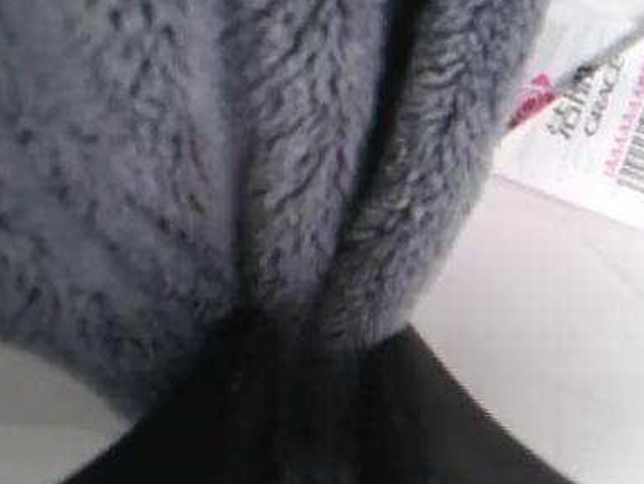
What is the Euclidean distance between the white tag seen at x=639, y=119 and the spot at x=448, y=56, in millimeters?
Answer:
34 mm
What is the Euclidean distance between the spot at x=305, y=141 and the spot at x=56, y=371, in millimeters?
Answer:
50 mm
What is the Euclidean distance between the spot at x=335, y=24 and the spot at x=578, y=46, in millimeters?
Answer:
38 mm
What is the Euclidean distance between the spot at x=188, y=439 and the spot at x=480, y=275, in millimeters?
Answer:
58 mm
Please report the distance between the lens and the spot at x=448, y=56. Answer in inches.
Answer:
4.1 in
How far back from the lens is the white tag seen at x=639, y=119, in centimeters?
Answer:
12.1 cm
